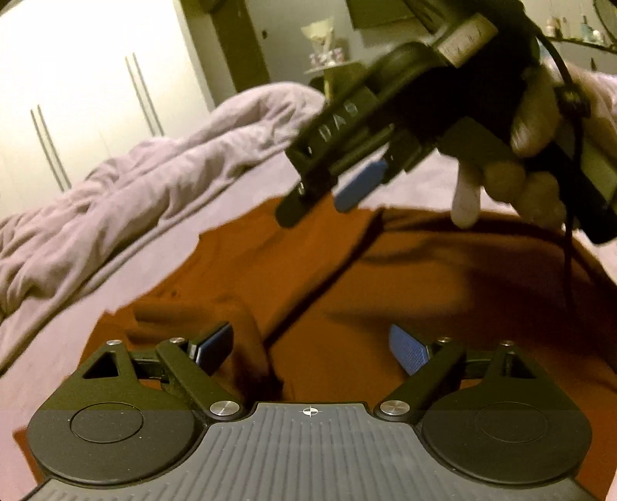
Which one is more in the foreground, the surface at (213, 26) or the surface at (416, 357)?
Answer: surface at (416, 357)
How far from the camera would you say the surface at (374, 47) is (cm)? Just the number.
Answer: 180.1
Between the surface at (307, 188) and the surface at (302, 36), which is nearer the lens?
Answer: surface at (307, 188)
